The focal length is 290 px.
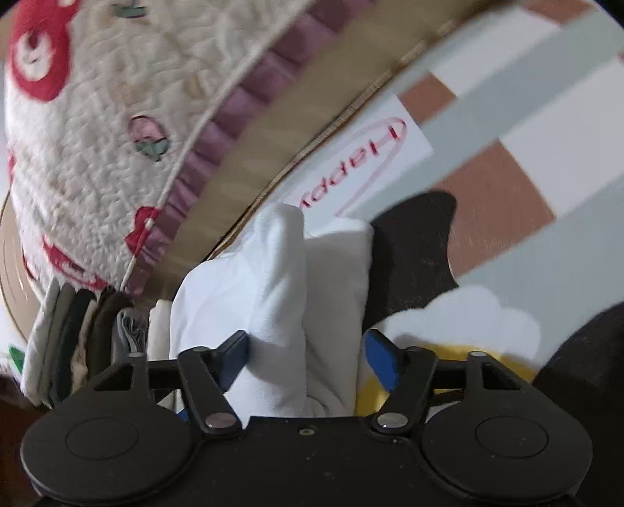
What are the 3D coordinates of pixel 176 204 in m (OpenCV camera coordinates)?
(-0.214, -0.110, 0.438)

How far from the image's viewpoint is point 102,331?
48.1 cm

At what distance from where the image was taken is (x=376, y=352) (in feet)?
0.38

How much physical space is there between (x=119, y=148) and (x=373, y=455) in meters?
0.46

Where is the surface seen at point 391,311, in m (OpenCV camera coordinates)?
(0.055, 0.026, 0.180)

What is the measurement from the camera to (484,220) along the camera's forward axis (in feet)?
0.47

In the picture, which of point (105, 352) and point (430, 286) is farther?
point (105, 352)

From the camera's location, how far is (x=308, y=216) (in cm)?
30.2

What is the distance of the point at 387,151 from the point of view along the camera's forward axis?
0.23m

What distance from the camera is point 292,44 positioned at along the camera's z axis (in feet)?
0.79

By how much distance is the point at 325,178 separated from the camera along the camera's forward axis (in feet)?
0.99

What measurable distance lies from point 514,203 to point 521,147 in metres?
0.04

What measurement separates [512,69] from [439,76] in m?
0.08

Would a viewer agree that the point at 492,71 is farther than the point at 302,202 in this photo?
No

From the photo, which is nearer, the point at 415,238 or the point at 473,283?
the point at 473,283

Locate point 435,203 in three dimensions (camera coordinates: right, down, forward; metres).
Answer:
(0.087, -0.046, 0.178)

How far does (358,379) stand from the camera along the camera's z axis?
0.17m

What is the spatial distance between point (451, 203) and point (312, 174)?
19.7 centimetres

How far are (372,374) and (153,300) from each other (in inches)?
24.64

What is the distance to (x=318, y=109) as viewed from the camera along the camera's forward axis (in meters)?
0.32

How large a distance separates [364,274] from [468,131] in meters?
0.13

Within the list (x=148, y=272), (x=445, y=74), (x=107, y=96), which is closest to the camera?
(x=445, y=74)

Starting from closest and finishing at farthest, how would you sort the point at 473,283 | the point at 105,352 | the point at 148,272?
the point at 473,283 → the point at 105,352 → the point at 148,272
